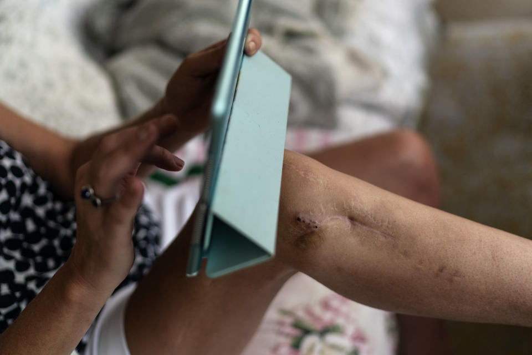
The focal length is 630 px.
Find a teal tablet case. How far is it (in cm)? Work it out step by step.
Location: (249, 170)
Edges: (231, 271), (267, 58)
Span in the image = √((267 - 231)² + (271 - 58)²) = 216 px
Actual span ≈ 22.0 cm
Distance from the camera = focal length · actual span / span in the image = 630 · 22.0 / 216 = 64.2 cm
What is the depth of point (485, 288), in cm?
72.3
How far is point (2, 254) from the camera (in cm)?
90.7
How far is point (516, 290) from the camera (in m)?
0.72
